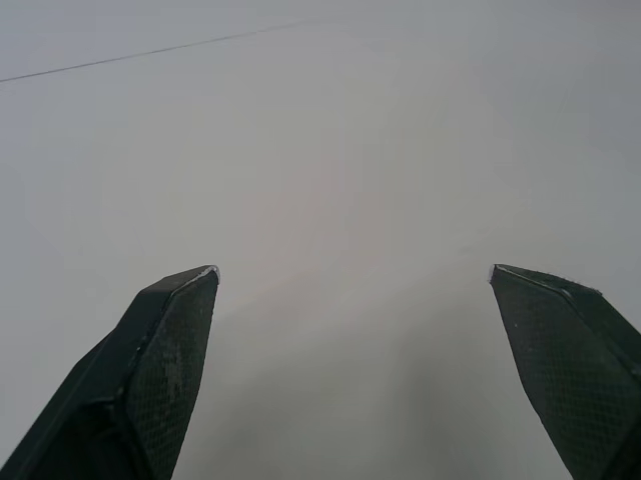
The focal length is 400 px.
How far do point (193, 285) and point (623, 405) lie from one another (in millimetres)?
76

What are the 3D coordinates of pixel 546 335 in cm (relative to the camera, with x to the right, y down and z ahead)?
(4.4, 1.8, 7.6)

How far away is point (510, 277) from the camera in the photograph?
8.9cm

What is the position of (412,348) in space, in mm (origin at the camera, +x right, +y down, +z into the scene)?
(29, 35, 128)

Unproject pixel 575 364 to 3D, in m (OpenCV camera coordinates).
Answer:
(0.044, 0.021, 0.068)

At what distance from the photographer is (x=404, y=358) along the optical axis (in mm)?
126

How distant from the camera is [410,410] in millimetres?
111

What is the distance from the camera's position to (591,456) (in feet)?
0.21

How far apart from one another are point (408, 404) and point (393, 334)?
0.03 metres

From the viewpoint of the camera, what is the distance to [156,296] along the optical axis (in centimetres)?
7.2

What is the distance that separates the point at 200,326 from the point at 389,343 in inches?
2.67

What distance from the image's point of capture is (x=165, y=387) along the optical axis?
0.07 metres

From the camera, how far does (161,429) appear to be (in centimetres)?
6.4

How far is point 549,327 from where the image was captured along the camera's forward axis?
0.07 m

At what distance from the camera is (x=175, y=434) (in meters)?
0.07

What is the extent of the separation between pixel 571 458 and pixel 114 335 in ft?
0.27
